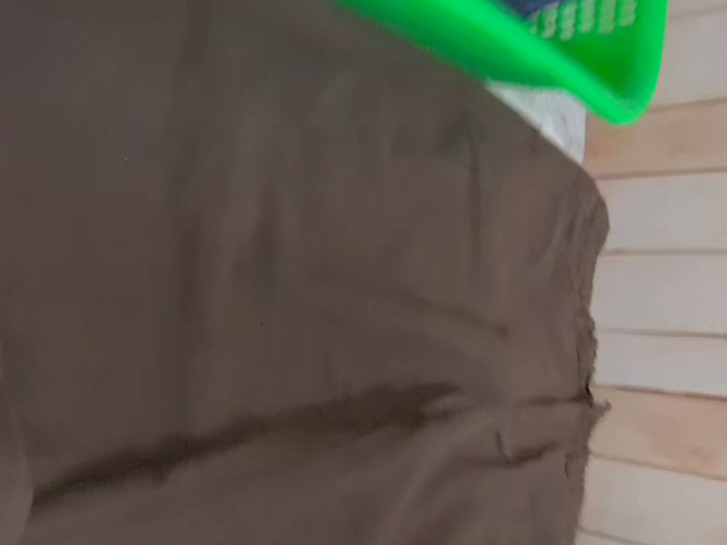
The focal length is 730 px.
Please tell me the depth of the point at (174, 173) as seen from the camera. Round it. I'd say 31 centimetres.
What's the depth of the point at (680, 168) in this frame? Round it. It's 71 centimetres away.
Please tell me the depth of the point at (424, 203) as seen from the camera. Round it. Around 47 centimetres.
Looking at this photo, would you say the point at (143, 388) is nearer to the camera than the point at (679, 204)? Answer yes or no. yes
